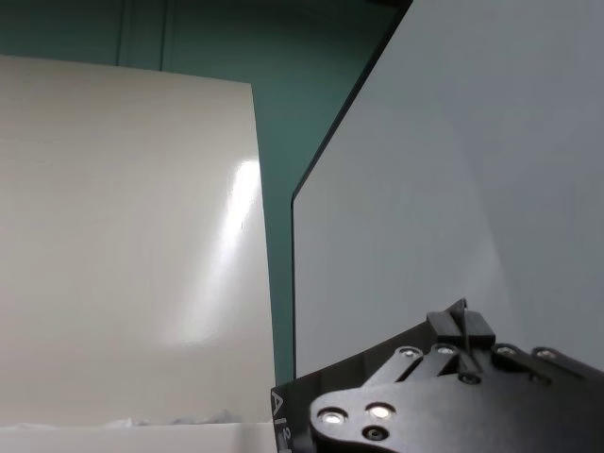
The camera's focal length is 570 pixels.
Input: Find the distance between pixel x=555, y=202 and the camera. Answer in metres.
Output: 0.35
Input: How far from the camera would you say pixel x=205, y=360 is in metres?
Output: 1.38
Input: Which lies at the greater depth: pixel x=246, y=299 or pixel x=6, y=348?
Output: pixel x=246, y=299
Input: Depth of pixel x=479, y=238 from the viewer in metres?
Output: 0.42
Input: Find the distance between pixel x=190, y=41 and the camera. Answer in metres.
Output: 2.09
